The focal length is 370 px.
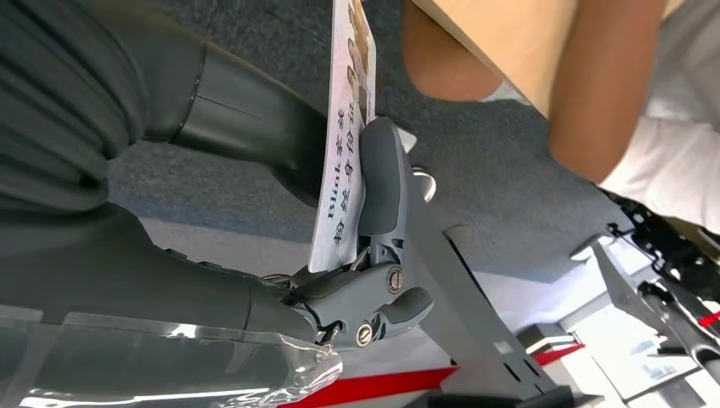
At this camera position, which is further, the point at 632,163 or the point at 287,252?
the point at 287,252

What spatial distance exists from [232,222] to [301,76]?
665 millimetres

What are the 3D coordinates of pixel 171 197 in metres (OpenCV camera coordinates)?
(-0.648, -0.037, 1.254)

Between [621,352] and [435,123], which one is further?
[621,352]

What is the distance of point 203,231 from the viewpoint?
143.1 cm

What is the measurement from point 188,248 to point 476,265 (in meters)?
2.00

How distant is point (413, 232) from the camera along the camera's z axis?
1.09 m

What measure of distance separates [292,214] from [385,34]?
805mm

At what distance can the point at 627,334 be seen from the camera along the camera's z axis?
4.47m

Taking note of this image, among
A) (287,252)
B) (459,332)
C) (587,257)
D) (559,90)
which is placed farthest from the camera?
(587,257)

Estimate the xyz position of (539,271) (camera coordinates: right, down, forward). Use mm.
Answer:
(1640, 575, 3314)

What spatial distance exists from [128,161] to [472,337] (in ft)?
3.59

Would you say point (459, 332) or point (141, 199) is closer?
point (459, 332)

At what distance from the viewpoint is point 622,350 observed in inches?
174.60

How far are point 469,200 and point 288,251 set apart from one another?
1008 mm

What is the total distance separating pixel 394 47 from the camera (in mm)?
1153

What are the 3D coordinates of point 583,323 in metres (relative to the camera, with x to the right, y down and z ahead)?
(2.998, 1.537, 4.844)

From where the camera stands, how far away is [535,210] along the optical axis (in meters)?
2.40

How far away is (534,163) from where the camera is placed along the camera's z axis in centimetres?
198.2

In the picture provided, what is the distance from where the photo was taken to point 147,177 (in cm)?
115.9

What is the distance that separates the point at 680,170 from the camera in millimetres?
445

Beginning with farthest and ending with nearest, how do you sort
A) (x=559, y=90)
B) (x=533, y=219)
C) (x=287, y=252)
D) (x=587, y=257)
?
1. (x=587, y=257)
2. (x=533, y=219)
3. (x=287, y=252)
4. (x=559, y=90)

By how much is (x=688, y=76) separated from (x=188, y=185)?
4.263ft
